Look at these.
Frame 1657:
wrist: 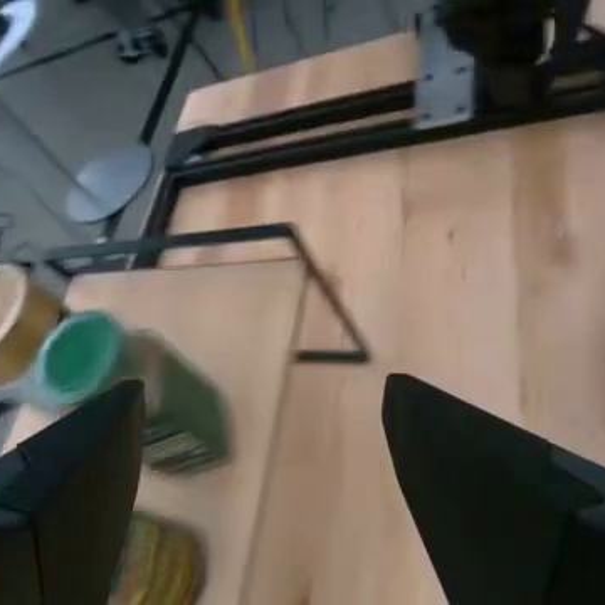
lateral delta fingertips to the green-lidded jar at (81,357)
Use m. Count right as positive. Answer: -0.069
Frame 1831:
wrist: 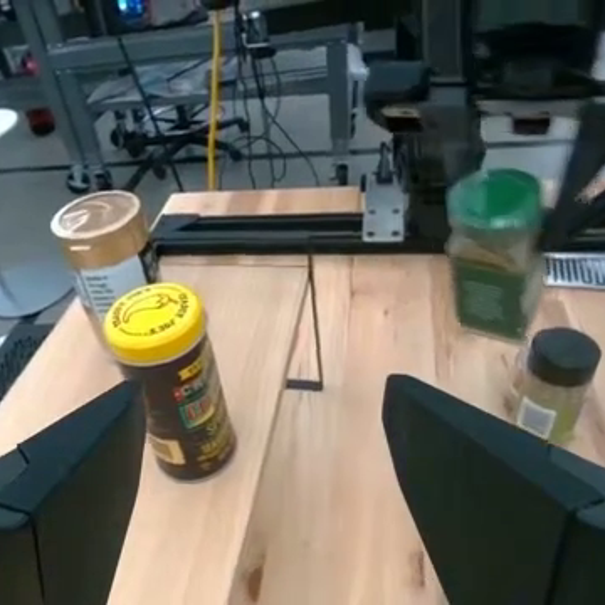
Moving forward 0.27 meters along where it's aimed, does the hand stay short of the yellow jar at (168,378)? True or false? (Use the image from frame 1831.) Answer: false
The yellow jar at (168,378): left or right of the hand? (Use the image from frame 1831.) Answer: left
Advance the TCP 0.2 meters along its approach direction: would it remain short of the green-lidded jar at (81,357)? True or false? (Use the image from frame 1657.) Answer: false
